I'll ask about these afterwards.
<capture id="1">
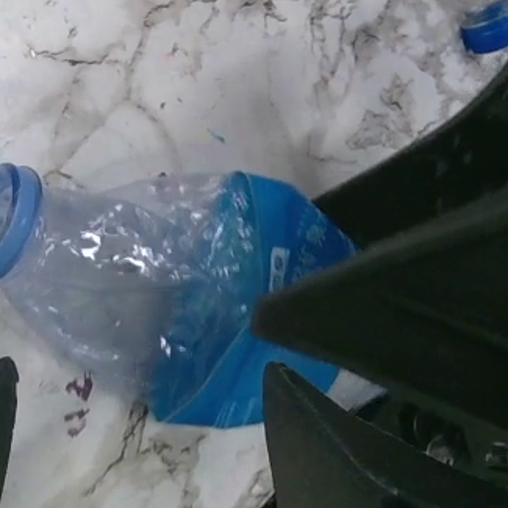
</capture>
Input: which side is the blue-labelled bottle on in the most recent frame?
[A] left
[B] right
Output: [A]
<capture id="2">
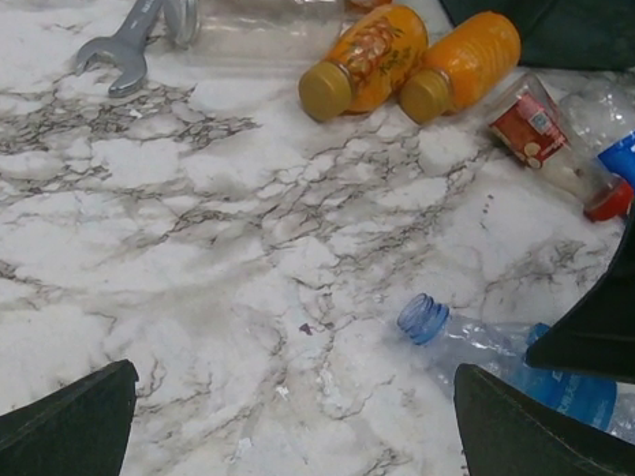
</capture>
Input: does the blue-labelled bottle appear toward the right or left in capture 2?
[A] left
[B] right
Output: [B]
